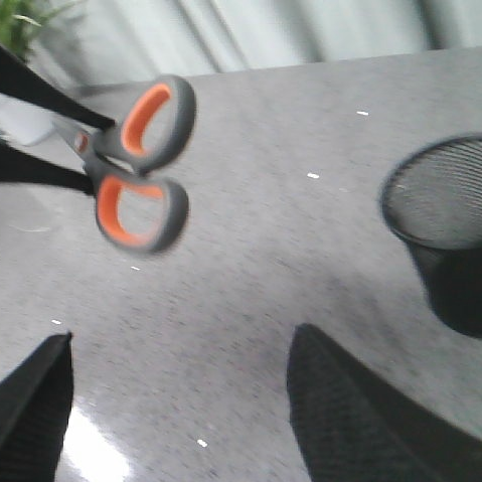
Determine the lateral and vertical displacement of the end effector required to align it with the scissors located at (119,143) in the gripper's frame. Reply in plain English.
Move 1 in left and 1 in up to align with the scissors located at (119,143).

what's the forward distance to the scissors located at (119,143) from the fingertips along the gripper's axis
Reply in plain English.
6 in or so.

